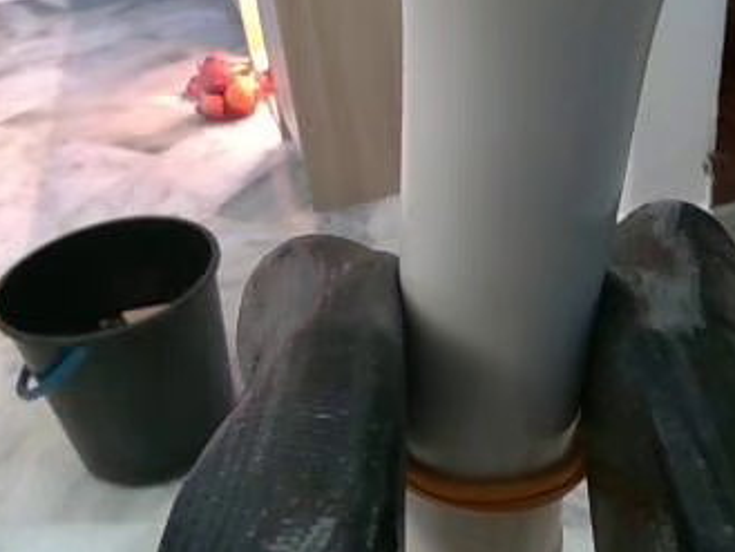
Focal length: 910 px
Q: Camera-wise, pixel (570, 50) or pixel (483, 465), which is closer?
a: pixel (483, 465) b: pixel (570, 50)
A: b: pixel (570, 50)
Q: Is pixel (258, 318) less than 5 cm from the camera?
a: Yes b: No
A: b: No
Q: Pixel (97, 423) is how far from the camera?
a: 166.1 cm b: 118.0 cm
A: b: 118.0 cm
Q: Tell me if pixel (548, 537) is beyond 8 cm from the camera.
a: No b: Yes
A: b: Yes
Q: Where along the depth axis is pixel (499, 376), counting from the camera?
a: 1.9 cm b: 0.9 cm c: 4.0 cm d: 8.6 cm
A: d: 8.6 cm
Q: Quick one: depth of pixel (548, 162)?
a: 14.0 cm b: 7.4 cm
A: b: 7.4 cm
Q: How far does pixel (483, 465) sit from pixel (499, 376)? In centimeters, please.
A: 1.1 cm
